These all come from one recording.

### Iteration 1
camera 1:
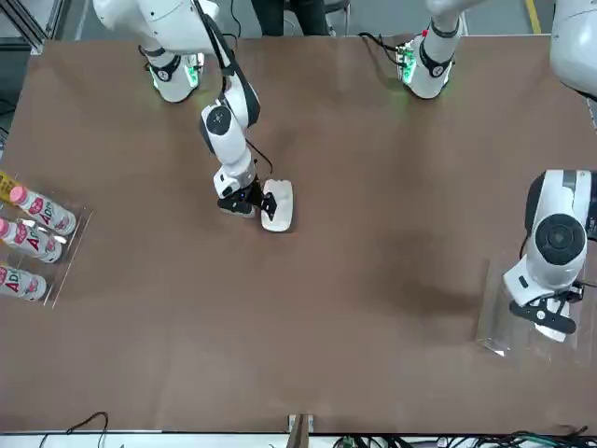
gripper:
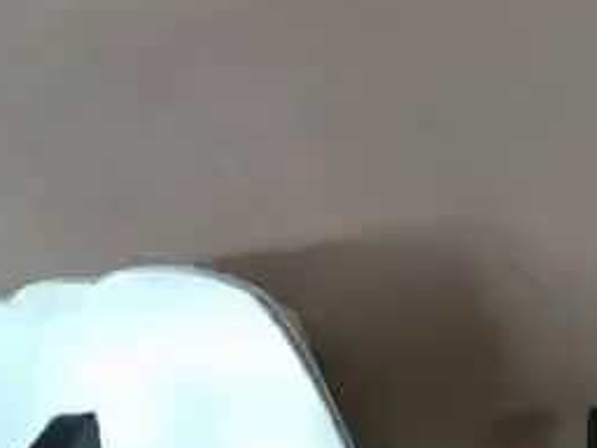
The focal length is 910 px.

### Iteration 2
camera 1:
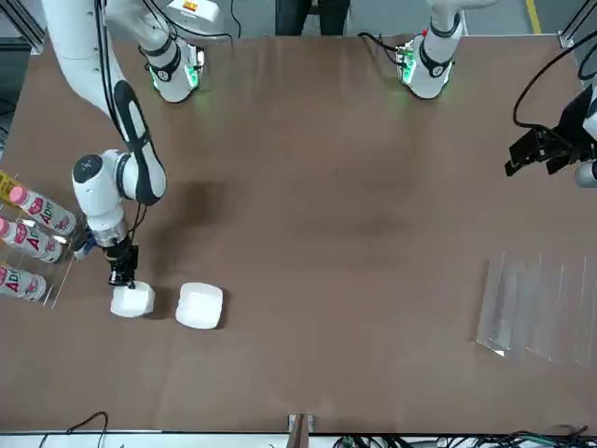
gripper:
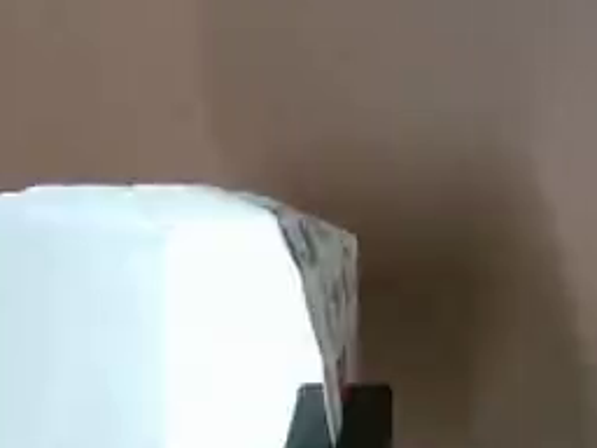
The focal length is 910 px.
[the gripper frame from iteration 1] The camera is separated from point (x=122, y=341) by 17.1 cm.
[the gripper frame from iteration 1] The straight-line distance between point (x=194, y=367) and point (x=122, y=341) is 1.4 cm.
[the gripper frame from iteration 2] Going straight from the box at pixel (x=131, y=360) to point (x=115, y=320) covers 0.9 cm.
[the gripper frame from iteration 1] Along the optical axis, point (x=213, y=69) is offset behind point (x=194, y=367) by 3.4 cm.
